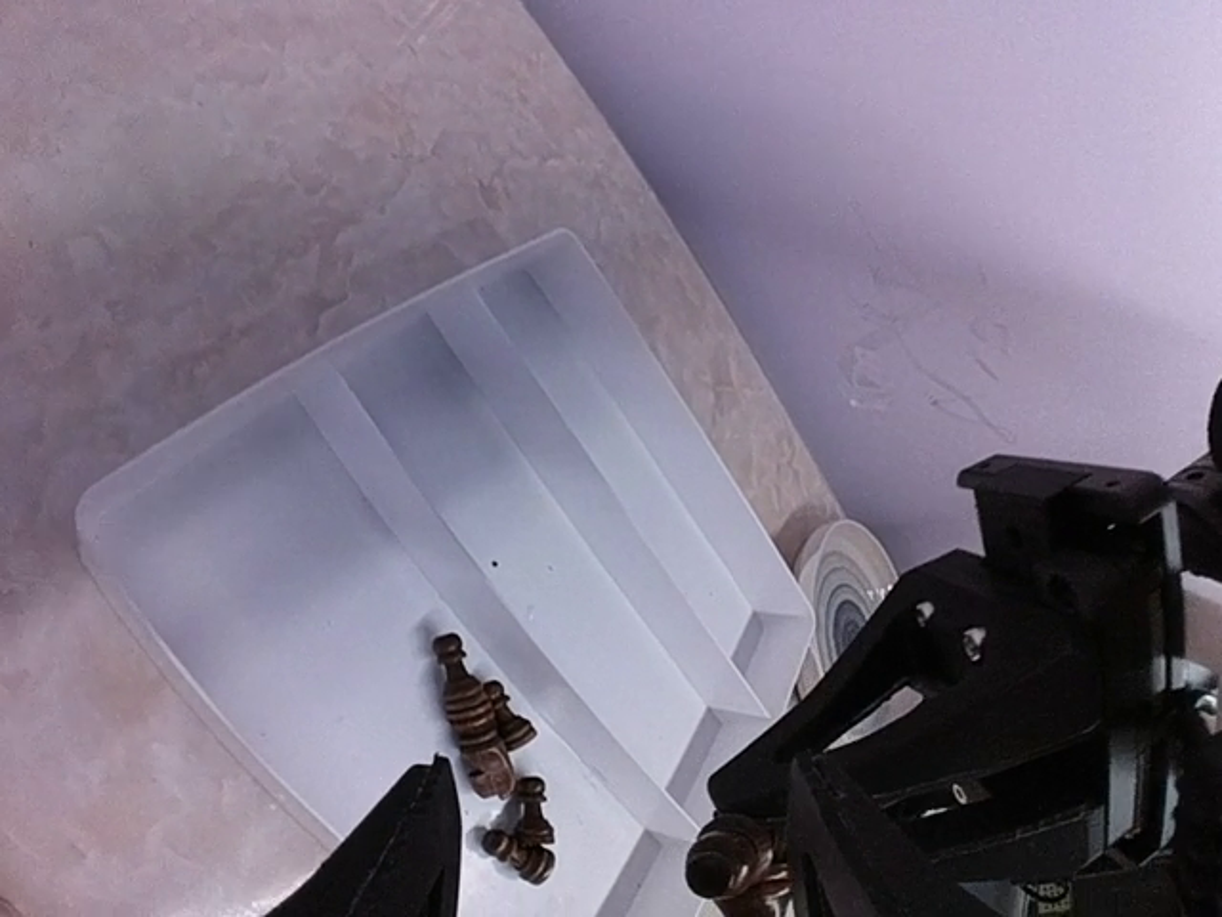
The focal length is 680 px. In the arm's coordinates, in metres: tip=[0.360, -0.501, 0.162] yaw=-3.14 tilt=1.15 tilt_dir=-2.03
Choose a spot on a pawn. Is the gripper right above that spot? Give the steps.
Pawn: pixel (516, 726)
Where the gripper would land: (299, 778)
Gap right in the image ≈ 0.080 m
Gap up in the image ≈ 0.028 m
Image right, in the arm's axes = (cos(yaw), sin(yaw)) = (cos(-3.14), sin(-3.14)) = (-1.000, -0.002)
Image up, in the arm's axes = (-sin(yaw), cos(yaw)) = (0.002, -1.000)
Move = gap right × image right + gap up × image up = 0.080 × (-1.000, -0.002) + 0.028 × (0.002, -1.000) = (-0.080, -0.028) m
New position = tip + move = (0.360, -0.501) + (-0.080, -0.028) = (0.280, -0.529) m
Length of the move = √((-0.080)² + (-0.028)²) = 0.085 m
Lined up (within 0.02 m)? 0.085 ≥ 0.02, so no
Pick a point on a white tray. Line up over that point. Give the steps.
White tray: pixel (485, 467)
Where the gripper would land: (299, 778)
Gap right in the image ≈ 0.064 m
Gap up in the image ≈ 0.136 m
Image right, in the arm's axes = (cos(yaw), sin(yaw)) = (cos(-3.14), sin(-3.14)) = (-1.000, -0.002)
Image up, in the arm's axes = (-sin(yaw), cos(yaw)) = (0.002, -1.000)
Move = gap right × image right + gap up × image up = 0.064 × (-1.000, -0.002) + 0.136 × (0.002, -1.000) = (-0.064, -0.136) m
New position = tip + move = (0.360, -0.501) + (-0.064, -0.136) = (0.296, -0.637) m
Length of the move = √((-0.064)² + (-0.136)²) = 0.150 m
Lined up before moving (within 0.02 m)? 0.150 ≥ 0.02, so no
